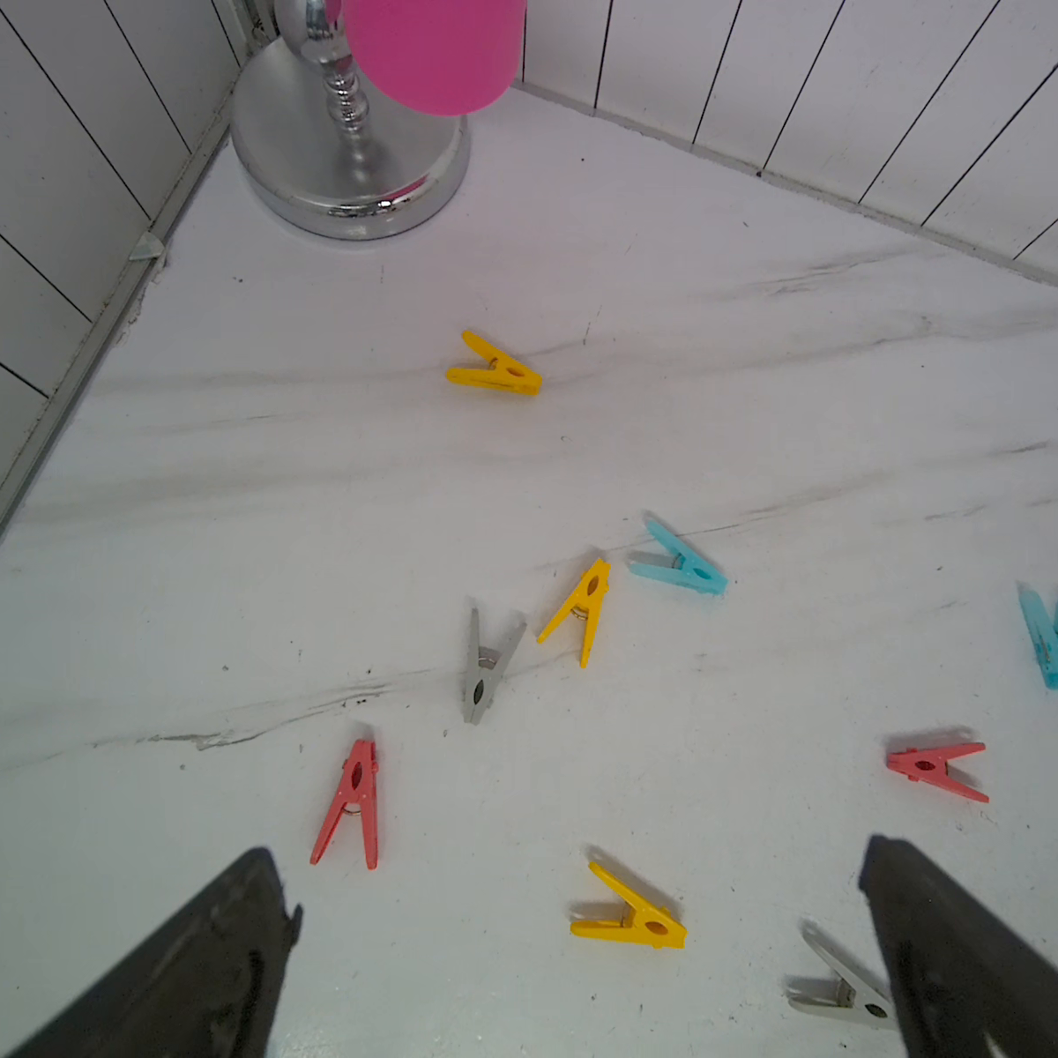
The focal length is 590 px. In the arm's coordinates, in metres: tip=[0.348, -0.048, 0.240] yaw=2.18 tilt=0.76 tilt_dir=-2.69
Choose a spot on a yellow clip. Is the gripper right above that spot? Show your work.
Yellow clip: at (646, 923)
Going straight down, the gripper lands at: (493, 758)
Offset right in the image ~ 0.076 m
Offset up in the image ~ -0.074 m
Image right, in the arm's axes = (cos(yaw), sin(yaw)) = (cos(2.18), sin(2.18)) = (-0.572, 0.820)
Image up, in the arm's axes = (-sin(yaw), cos(yaw)) = (-0.820, -0.572)
Move = offset right * image right + offset up * image up = 0.076 * (-0.572, 0.820) + (-0.074) * (-0.820, -0.572) = (0.017, 0.105) m
New position = tip + move = (0.348, -0.048) + (0.017, 0.105) = (0.365, 0.057) m
Length of the move = sqrt(0.017**2 + 0.105**2) = 0.106 m
Lined up (within 0.02 m)? 0.106 >= 0.02, so no
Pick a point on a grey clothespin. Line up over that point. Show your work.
Grey clothespin: at (488, 659)
Going straight down, the gripper lands at: (493, 758)
Offset right in the image ~ -0.003 m
Offset up in the image ~ 0.048 m
Image right, in the arm's axes = (cos(yaw), sin(yaw)) = (cos(2.18), sin(2.18)) = (-0.572, 0.820)
Image up, in the arm's axes = (-sin(yaw), cos(yaw)) = (-0.820, -0.572)
Move = offset right * image right + offset up * image up = -0.003 * (-0.572, 0.820) + 0.048 * (-0.820, -0.572) = (-0.038, -0.030) m
New position = tip + move = (0.348, -0.048) + (-0.038, -0.030) = (0.310, -0.078) m
Length of the move = sqrt((-0.038)**2 + (-0.030)**2) = 0.048 m
Already lined up (within 0.02 m)? 0.048 >= 0.02, so no
